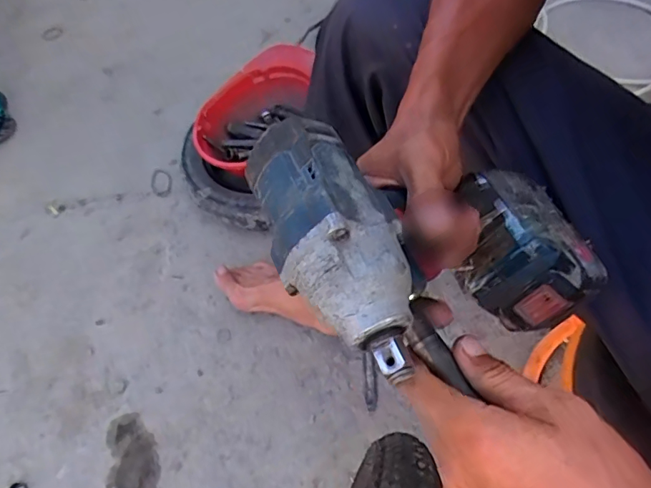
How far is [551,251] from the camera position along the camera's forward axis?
312 mm

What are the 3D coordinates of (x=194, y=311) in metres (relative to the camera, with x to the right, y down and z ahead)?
(-0.227, 0.117, 0.818)

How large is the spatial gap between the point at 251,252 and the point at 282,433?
1.033 feet

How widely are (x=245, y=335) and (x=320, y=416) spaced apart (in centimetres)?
18.5

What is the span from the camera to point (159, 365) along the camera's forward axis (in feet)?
2.562

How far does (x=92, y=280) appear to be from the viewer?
0.873 meters

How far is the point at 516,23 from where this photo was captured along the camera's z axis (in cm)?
38.2

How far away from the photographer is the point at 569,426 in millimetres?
210

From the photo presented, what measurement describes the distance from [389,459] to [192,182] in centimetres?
66.5

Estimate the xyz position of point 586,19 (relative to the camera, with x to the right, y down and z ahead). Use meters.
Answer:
(0.587, -0.505, 1.065)

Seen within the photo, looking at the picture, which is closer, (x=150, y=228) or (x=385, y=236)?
(x=385, y=236)

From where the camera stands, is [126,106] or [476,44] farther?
[126,106]

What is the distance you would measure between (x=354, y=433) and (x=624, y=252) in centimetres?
44.6

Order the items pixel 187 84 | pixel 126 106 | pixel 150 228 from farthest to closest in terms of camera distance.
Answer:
pixel 187 84 → pixel 126 106 → pixel 150 228

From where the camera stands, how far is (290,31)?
1.182m

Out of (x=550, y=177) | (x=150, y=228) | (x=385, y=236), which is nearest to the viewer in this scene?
(x=385, y=236)

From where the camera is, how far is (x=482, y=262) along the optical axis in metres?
0.332

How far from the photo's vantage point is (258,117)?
964mm

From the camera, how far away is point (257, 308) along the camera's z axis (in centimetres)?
77.1

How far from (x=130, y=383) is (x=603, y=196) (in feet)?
2.358

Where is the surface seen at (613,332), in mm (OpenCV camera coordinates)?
(242, 74, 398)

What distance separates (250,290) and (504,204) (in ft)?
1.682

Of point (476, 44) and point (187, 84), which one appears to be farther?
point (187, 84)
